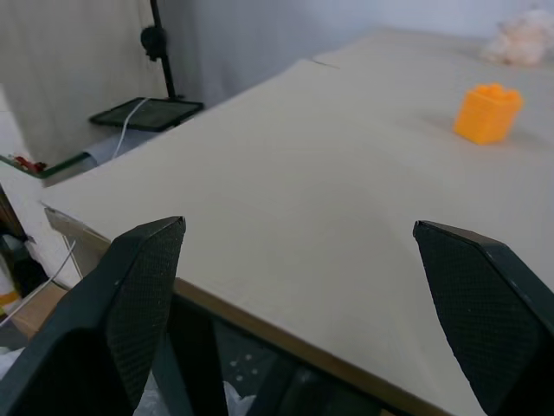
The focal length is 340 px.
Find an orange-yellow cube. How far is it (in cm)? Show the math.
Location: (488, 113)
Edges: (476, 143), (500, 84)
Span in the image = sqrt((500 - 476)^2 + (143 - 84)^2) = 64 px
Real span: about 5.9 cm
Depth = focal length * real span / span in the image = 340 * 5.9 / 64 = 31.3 cm
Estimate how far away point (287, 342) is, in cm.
17.2
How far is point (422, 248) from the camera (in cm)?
9.9
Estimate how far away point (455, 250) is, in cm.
8.2
